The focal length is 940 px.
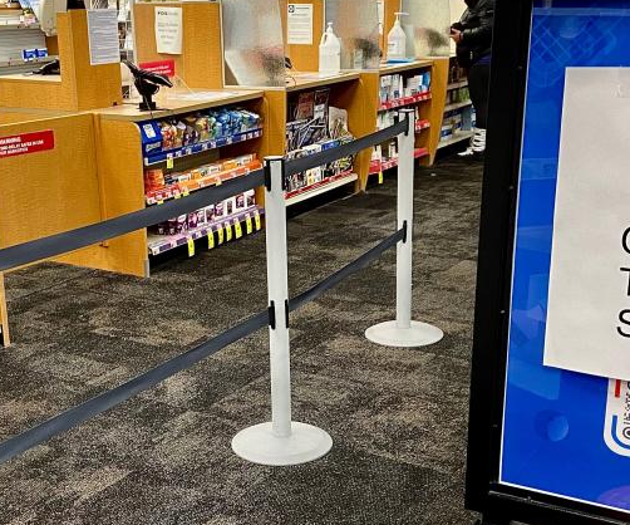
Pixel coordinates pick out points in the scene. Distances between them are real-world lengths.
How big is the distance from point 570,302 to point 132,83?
524cm

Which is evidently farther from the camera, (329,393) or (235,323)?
(235,323)

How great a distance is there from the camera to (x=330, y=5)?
7416 millimetres

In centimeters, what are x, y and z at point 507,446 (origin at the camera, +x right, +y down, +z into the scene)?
(32, 31, 158)

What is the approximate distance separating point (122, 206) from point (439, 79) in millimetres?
4107

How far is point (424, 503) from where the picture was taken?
284 cm

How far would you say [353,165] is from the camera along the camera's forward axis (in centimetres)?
748

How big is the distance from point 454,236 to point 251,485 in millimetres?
3505

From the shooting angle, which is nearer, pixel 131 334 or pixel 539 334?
pixel 539 334

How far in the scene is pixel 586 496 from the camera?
152 centimetres

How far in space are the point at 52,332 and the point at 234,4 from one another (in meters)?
2.77

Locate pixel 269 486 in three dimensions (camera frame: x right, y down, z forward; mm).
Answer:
(-145, 712, 2944)

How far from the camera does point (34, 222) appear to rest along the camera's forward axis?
495 cm

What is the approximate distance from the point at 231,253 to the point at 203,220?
0.91 ft

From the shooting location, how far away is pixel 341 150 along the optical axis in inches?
136

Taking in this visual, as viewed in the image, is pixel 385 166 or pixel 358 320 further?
pixel 385 166

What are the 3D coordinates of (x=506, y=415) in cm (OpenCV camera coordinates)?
(32, 25, 157)

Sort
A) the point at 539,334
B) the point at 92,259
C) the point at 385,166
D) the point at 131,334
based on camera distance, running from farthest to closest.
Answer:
the point at 385,166 > the point at 92,259 > the point at 131,334 > the point at 539,334

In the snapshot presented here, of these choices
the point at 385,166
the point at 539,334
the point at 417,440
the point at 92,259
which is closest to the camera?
the point at 539,334

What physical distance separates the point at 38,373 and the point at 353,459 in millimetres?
1508

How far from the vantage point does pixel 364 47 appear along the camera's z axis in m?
7.49

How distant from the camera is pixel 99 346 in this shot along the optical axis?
4.20 m

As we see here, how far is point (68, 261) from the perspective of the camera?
556cm
